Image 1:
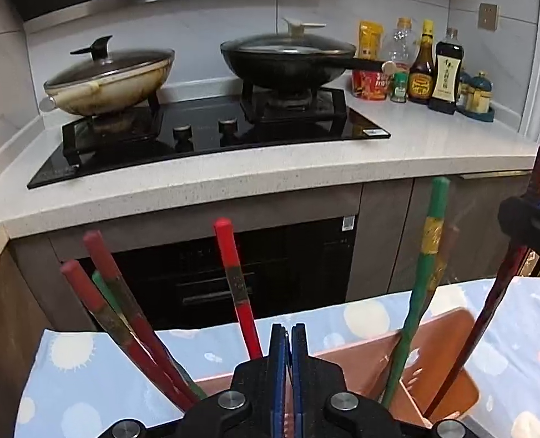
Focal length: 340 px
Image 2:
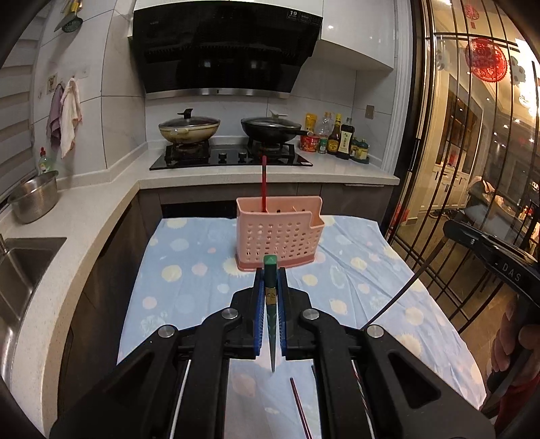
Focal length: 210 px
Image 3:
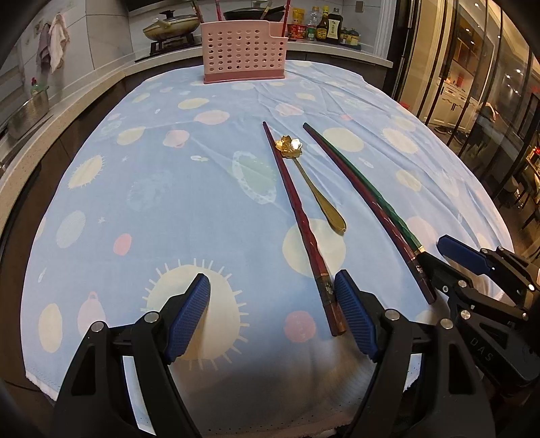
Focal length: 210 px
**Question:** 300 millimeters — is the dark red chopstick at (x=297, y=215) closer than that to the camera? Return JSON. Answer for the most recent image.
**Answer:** {"answer": true}

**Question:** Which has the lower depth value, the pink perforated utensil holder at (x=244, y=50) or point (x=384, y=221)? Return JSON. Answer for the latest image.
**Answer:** {"answer": "point (x=384, y=221)"}

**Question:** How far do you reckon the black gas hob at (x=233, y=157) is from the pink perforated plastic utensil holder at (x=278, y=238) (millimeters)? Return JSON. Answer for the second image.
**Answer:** {"answer_mm": 688}

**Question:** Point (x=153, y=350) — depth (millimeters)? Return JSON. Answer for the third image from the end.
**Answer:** {"answer_mm": 134}

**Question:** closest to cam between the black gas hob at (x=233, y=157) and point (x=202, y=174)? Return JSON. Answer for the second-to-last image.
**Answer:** {"answer": "point (x=202, y=174)"}

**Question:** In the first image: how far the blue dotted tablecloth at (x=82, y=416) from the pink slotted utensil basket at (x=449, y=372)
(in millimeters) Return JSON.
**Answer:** {"answer_mm": 337}

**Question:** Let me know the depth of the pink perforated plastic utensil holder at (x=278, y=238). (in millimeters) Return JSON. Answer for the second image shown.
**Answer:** {"answer_mm": 415}

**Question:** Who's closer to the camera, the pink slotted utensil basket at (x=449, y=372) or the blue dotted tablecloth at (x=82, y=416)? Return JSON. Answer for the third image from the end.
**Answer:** {"answer": "pink slotted utensil basket"}

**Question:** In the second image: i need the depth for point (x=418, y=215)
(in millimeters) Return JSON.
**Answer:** {"answer_mm": 2159}

